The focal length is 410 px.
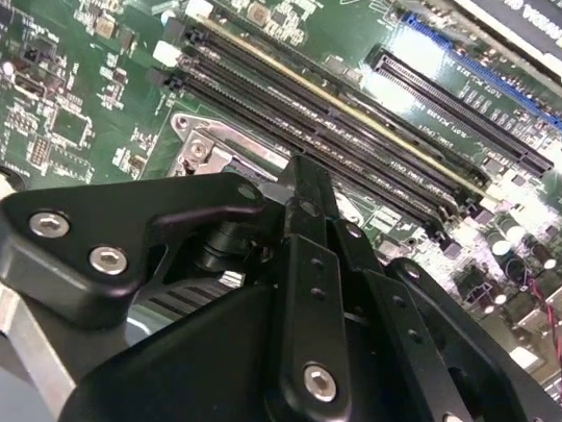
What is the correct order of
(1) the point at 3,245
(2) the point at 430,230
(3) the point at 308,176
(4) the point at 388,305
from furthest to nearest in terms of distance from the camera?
(2) the point at 430,230, (3) the point at 308,176, (4) the point at 388,305, (1) the point at 3,245

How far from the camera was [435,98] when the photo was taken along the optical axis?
0.167 metres

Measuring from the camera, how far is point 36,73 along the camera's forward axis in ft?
0.571

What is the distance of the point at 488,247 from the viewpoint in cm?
21.1

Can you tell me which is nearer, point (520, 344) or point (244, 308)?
point (244, 308)

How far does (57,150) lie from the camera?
0.652 feet

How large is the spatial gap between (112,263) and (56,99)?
148 millimetres

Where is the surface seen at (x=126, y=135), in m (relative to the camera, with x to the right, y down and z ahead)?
(-0.073, -0.035, 0.193)

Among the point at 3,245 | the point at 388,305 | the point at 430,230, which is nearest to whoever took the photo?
the point at 3,245

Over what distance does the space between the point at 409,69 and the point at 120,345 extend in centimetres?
14.4

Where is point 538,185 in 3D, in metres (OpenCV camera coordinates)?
(0.121, -0.012, 0.193)

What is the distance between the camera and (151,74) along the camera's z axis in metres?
0.160

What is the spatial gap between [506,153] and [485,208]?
0.082 feet

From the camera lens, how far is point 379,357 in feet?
0.282

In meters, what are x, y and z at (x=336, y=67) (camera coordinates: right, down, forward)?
(0.023, -0.060, 0.172)

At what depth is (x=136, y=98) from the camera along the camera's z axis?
18.4cm

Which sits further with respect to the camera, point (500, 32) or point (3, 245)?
point (500, 32)

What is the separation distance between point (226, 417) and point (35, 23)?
183 millimetres

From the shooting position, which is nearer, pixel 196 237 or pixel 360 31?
pixel 196 237

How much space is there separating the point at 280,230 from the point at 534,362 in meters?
0.172

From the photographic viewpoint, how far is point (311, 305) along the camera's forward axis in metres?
0.082

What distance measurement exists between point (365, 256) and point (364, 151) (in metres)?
0.081

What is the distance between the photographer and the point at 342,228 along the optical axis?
0.129 m
